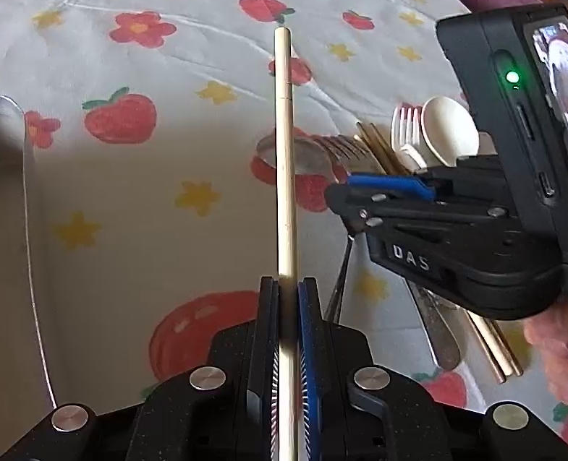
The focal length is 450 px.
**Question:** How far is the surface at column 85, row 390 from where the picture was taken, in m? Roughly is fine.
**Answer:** 0.18 m

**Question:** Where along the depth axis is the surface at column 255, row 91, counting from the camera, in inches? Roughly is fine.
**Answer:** 12 in

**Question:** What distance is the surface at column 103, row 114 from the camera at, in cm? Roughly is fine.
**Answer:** 27 cm

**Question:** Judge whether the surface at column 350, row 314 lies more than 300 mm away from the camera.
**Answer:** no

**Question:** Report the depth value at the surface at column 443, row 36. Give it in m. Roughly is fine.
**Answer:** 0.13 m

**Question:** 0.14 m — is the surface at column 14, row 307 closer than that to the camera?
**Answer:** no

